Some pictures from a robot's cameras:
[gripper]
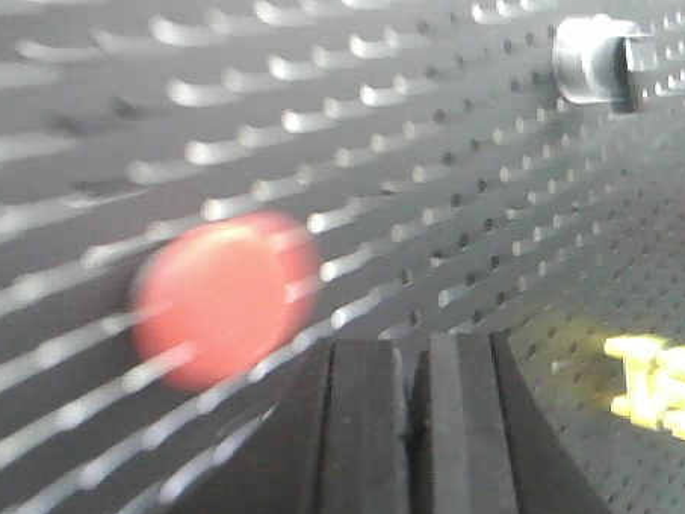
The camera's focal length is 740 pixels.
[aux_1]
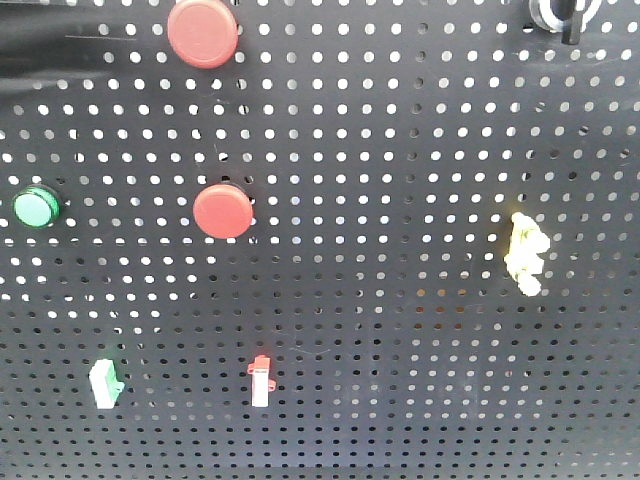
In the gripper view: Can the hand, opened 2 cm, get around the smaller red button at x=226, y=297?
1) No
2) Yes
1) No
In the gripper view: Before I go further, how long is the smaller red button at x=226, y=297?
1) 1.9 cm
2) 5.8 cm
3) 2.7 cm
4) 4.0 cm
2) 5.8 cm
